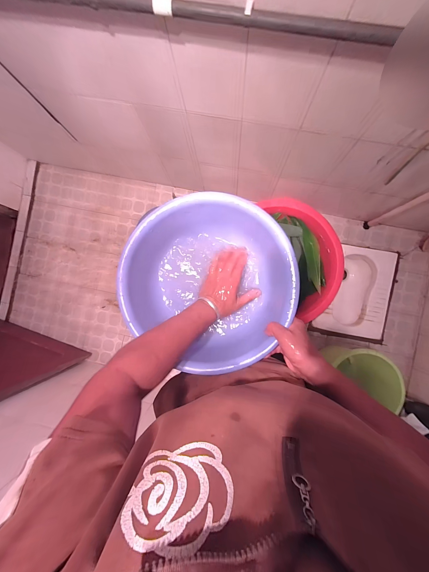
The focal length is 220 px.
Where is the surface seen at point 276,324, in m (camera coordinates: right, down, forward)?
(0.109, 0.070, 0.384)

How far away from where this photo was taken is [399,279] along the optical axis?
1.25 meters

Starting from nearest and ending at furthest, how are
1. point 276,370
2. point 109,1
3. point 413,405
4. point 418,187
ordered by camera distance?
point 276,370, point 109,1, point 418,187, point 413,405

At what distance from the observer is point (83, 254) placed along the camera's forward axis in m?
1.43

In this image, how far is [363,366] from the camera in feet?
3.63

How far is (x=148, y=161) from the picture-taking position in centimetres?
126.5

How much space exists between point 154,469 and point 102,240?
1528 mm

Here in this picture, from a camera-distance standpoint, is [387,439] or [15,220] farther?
[15,220]

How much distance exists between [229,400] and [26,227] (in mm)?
1825

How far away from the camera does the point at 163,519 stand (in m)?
0.14

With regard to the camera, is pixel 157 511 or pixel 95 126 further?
pixel 95 126

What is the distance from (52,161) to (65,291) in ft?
2.69

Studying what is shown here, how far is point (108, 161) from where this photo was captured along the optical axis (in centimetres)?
128.0

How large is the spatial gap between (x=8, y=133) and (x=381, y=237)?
2.22 metres

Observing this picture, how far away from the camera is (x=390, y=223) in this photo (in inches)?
47.00

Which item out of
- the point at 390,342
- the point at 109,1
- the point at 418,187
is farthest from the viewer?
the point at 390,342

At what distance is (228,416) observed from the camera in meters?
0.21

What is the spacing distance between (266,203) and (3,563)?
1301 mm

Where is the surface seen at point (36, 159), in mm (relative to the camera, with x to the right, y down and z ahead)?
(-1130, -799, 1400)

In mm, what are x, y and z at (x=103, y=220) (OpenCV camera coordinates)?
(-718, -420, 1420)

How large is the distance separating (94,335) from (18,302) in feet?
1.75

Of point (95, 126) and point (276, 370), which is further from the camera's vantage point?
point (95, 126)

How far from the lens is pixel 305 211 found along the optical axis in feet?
3.78
